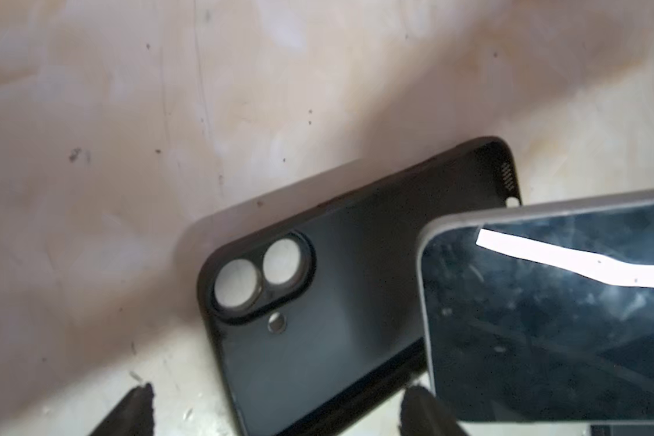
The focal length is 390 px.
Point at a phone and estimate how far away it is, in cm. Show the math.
Position in the image: (639, 305)
Edges: (622, 195), (624, 421)
Size in the image = √((624 - 622)² + (421 - 195)²) = 226 px
Real size ≈ 6.5 cm
Depth = focal length · real size / size in the image = 390 · 6.5 / 226 = 11.2 cm
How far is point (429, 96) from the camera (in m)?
0.17
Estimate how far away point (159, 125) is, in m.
0.12
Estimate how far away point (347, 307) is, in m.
0.15
